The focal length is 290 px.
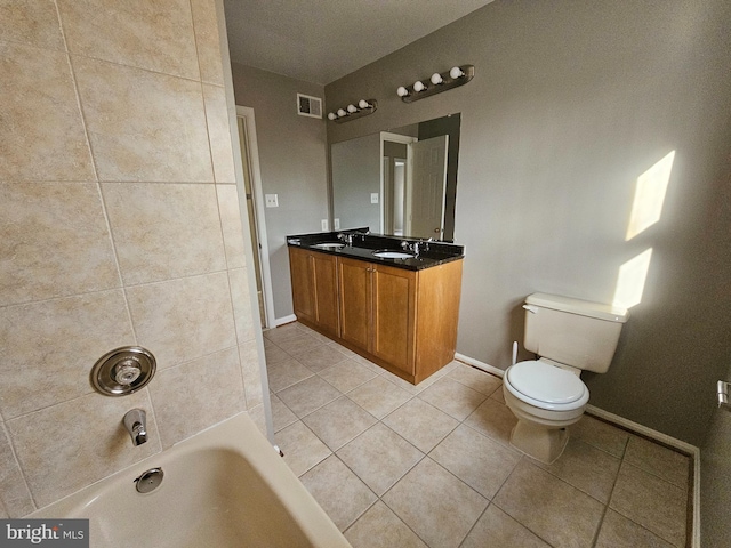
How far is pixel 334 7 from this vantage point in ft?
5.73

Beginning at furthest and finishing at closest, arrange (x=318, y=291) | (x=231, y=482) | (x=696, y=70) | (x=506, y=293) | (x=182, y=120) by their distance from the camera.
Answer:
(x=318, y=291)
(x=506, y=293)
(x=696, y=70)
(x=231, y=482)
(x=182, y=120)

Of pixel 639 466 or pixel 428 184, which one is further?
pixel 428 184

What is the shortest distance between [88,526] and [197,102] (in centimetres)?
127

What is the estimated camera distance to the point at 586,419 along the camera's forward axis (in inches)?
67.4

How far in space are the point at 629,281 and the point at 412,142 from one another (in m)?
1.69

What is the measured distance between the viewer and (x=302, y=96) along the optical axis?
2783mm

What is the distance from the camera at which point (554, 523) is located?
1178mm

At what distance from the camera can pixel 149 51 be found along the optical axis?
77 cm

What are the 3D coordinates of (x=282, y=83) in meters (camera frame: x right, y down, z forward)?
(-0.77, -1.77, 2.67)

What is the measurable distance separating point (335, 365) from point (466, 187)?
67.1 inches

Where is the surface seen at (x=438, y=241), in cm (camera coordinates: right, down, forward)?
(58, -26, 229)

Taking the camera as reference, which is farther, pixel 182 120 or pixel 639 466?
pixel 639 466

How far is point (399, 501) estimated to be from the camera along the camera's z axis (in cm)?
128

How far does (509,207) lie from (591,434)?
55.2 inches

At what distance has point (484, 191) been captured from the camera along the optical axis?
77.3 inches

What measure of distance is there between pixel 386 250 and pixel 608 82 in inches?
67.1

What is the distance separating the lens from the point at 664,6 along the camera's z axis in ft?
4.13

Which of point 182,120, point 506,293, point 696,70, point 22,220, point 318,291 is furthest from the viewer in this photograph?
point 318,291

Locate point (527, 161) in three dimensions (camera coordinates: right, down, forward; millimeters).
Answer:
(994, -692, 1758)

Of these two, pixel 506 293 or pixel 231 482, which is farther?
pixel 506 293

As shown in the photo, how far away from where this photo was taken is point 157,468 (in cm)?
93

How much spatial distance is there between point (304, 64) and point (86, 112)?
7.30ft
